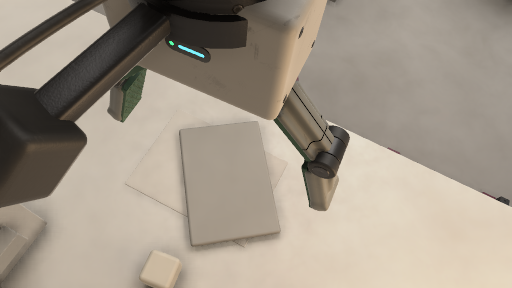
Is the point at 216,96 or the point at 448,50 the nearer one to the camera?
the point at 216,96

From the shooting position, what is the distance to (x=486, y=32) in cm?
216.8

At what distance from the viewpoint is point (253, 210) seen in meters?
0.79

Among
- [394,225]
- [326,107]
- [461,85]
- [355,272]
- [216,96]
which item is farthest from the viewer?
[461,85]

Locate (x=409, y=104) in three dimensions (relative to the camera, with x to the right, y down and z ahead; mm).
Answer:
(748, -193, 1900)

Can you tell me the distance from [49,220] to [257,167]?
16.69 inches

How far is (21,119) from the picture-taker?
0.09m

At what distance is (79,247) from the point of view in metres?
0.74

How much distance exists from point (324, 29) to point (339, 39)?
0.10m

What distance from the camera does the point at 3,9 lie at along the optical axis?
0.98 meters

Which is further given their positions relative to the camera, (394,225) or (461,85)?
(461,85)

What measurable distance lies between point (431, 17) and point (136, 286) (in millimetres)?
2127

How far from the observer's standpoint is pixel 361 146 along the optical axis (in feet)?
2.94

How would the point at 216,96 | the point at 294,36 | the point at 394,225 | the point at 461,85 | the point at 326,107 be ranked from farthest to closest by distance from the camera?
the point at 461,85 > the point at 326,107 > the point at 394,225 > the point at 216,96 > the point at 294,36

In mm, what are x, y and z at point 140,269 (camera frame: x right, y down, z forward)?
(-218, 237, 735)

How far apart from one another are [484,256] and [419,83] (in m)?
1.32

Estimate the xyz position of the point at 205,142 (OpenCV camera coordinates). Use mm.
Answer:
(-110, -3, 848)

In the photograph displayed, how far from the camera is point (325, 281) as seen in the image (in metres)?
0.76

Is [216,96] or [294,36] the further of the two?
[216,96]

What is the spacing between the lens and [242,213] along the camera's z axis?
30.92 inches

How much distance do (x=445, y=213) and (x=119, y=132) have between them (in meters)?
0.73

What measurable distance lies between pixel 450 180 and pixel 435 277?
22.4 cm

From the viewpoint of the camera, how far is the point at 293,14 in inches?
4.69
